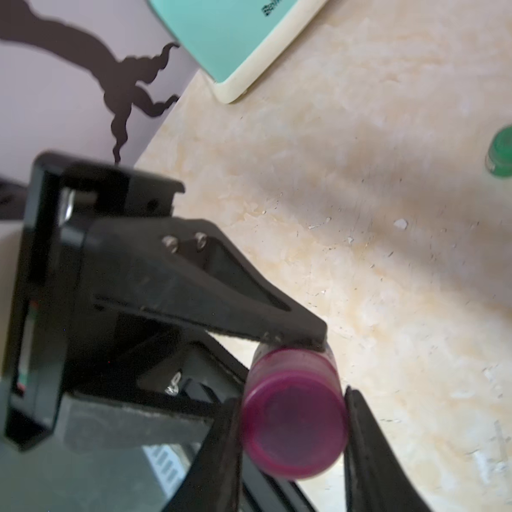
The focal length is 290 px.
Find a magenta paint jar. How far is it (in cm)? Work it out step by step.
Position in the image: (293, 408)
Opposite edges: (241, 411), (347, 412)
Span in the image = sqrt((347 - 241)^2 + (412 - 411)^2) = 106 px
Real span ≈ 3.1 cm
Depth = focal length * real span / span in the image = 290 * 3.1 / 106 = 8.5 cm
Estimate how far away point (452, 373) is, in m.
0.254
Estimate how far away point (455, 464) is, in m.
0.239
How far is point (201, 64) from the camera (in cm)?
39.5
